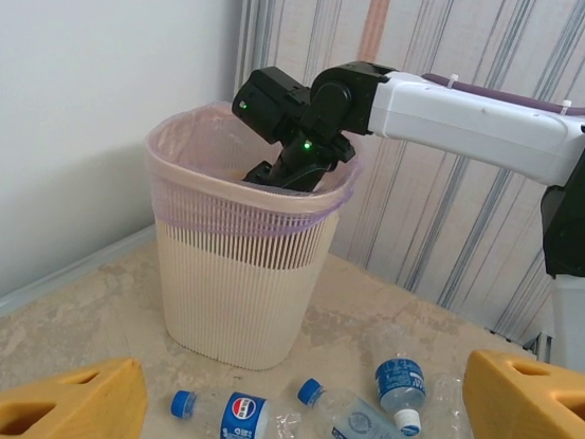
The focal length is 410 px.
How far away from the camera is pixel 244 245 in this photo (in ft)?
1.52

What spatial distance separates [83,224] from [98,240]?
59 millimetres

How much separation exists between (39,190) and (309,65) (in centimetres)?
54.0

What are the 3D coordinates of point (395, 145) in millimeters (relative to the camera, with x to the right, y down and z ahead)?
(196, -141, 785)

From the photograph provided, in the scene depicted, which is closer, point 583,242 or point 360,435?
point 583,242

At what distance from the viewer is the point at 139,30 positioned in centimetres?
70.9

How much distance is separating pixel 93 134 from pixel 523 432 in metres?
0.78

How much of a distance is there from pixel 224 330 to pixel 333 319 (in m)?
0.22

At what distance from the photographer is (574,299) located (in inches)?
14.41

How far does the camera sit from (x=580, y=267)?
1.133ft

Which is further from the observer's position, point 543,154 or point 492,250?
point 492,250

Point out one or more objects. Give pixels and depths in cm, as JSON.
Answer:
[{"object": "bin", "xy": [238, 287], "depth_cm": 49.9}]

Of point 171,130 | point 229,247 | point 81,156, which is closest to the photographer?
point 229,247

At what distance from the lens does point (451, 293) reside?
83.3 cm

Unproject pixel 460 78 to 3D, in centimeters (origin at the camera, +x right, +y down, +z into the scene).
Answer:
(28.3, -23.6, 68.7)

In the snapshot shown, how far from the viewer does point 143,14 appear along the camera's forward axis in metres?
0.70

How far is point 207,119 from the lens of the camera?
60.6cm

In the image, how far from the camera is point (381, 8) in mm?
712
